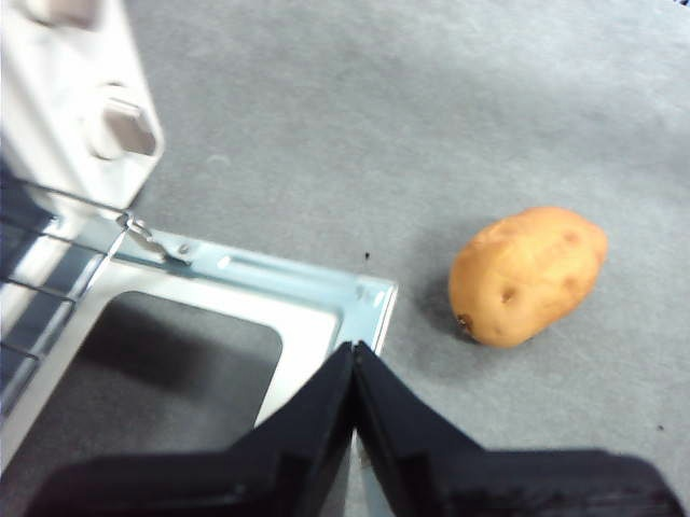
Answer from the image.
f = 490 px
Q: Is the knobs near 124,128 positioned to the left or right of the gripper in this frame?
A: Left.
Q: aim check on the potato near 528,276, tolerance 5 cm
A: No.
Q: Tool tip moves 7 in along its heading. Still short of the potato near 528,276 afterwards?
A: No.
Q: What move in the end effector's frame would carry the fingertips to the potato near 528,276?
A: Right: 3.4 in, then down: 0.9 in, then forward: 4.7 in.
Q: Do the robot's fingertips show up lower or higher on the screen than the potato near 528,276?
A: Lower.
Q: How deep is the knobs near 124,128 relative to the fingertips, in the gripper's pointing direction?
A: Roughly 5.5 in.
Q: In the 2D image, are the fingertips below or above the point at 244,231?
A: Below.
